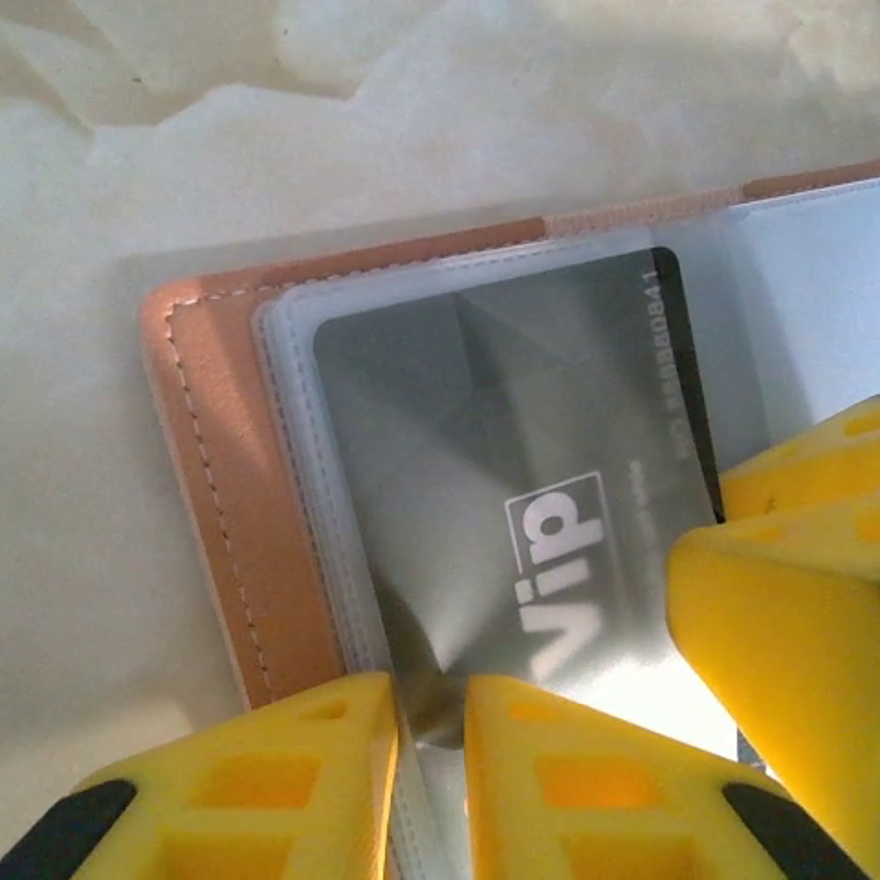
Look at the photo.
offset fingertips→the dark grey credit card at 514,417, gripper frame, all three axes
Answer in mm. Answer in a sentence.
Measured from the fingertips in the gripper frame, the dark grey credit card lies 11 mm to the right, 33 mm up and 19 mm forward.

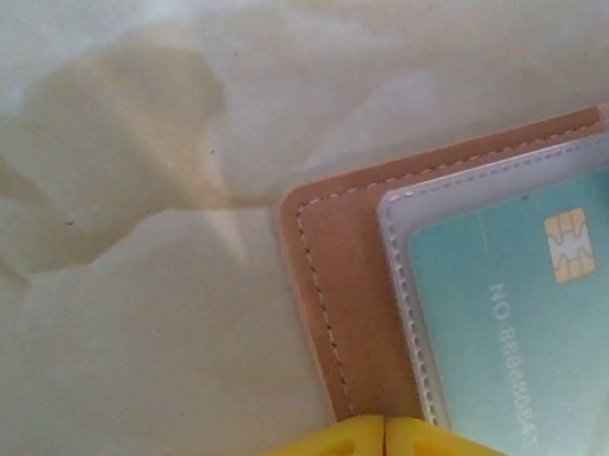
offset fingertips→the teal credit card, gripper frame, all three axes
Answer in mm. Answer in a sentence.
Measured from the fingertips in the gripper frame, the teal credit card lies 29 mm to the right, 18 mm up and 15 mm forward.

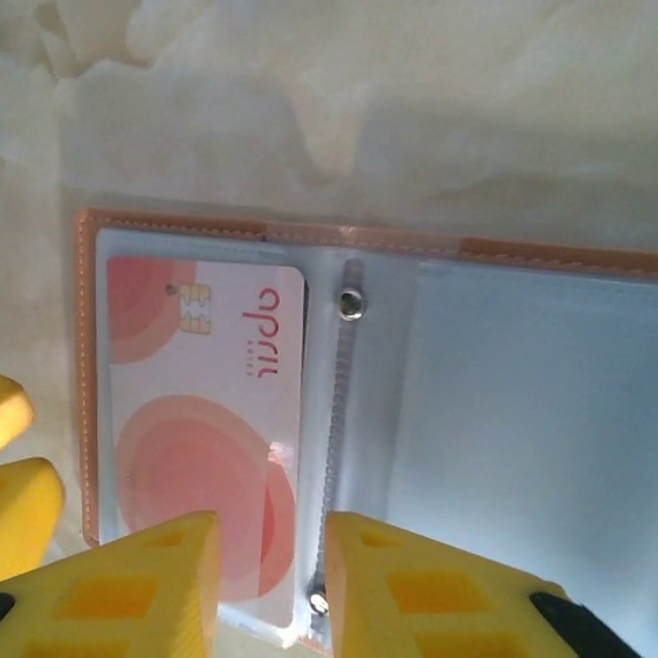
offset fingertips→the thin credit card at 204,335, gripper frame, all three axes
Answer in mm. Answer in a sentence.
Measured from the fingertips in the gripper frame, the thin credit card lies 16 mm to the left, 18 mm up and 44 mm forward.

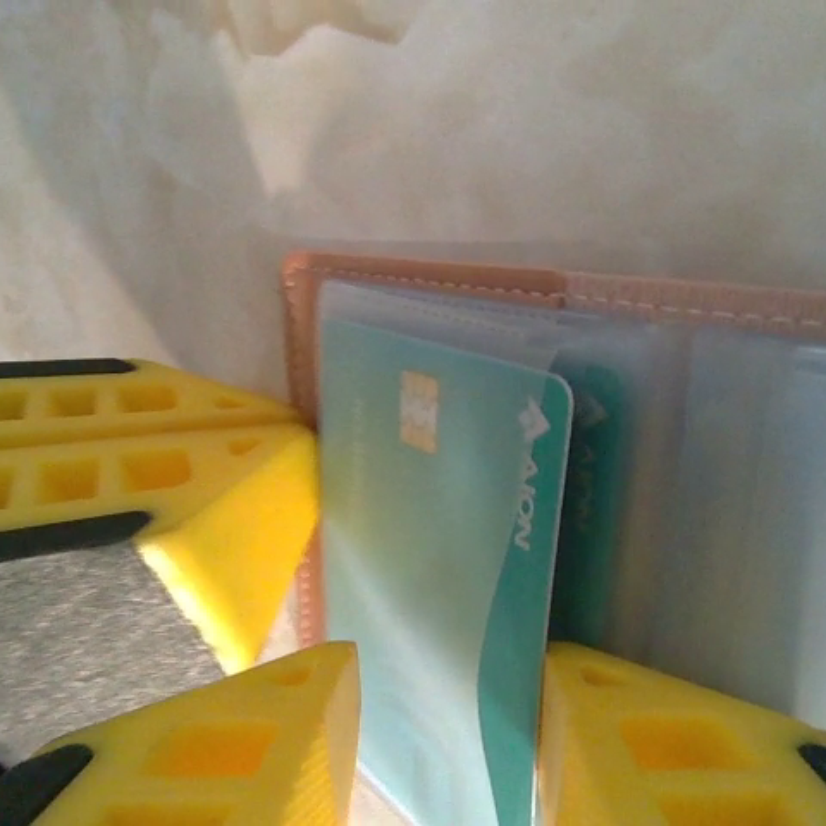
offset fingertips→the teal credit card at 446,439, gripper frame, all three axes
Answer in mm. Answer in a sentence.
Measured from the fingertips in the gripper frame, the teal credit card at 446,439 lies 0 mm to the right, 30 mm up and 14 mm forward.

